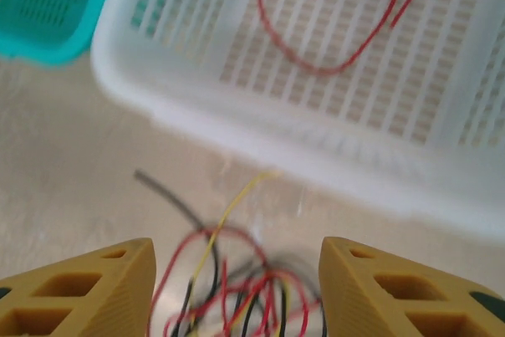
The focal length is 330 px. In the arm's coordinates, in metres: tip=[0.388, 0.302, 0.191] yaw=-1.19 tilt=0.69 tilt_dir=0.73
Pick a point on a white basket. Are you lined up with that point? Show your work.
White basket: at (221, 114)
Going straight down, the gripper lands at: (299, 213)
Offset right in the image ≈ -0.030 m
Offset up in the image ≈ 0.058 m
Image right, in the arm's axes = (cos(yaw), sin(yaw)) = (cos(-1.19), sin(-1.19)) = (0.372, -0.928)
Image up, in the arm's axes = (-sin(yaw), cos(yaw)) = (0.928, 0.372)
Move = offset right × image right + offset up × image up = -0.030 × (0.372, -0.928) + 0.058 × (0.928, 0.372) = (0.043, 0.049) m
Goal = tip + move = (0.388, 0.302) + (0.043, 0.049) = (0.431, 0.351) m
Length of the move = √(0.043² + 0.049²) = 0.065 m
Lined up (within 0.02 m)? 0.065 ≥ 0.02, so no
